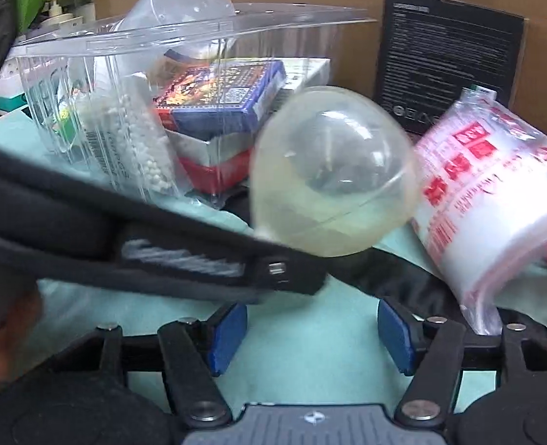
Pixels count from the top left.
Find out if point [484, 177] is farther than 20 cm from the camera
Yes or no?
no
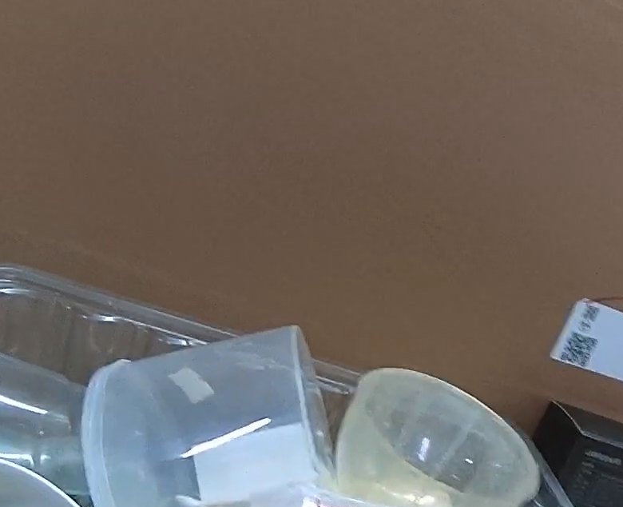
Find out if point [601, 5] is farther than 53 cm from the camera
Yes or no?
no
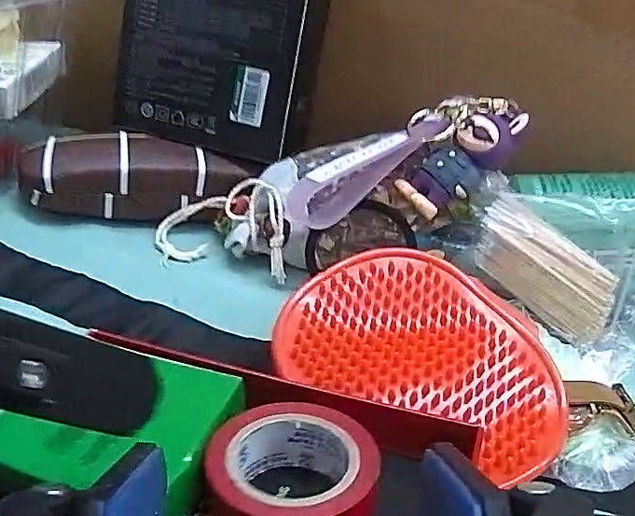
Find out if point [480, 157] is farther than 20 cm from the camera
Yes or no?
yes
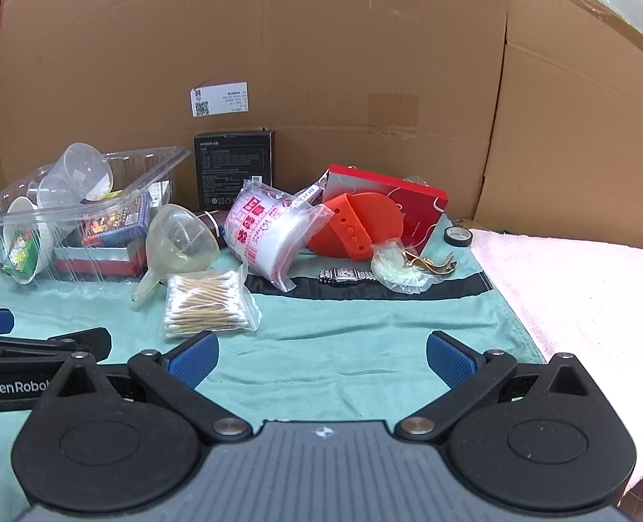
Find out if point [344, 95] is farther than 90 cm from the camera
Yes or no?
no
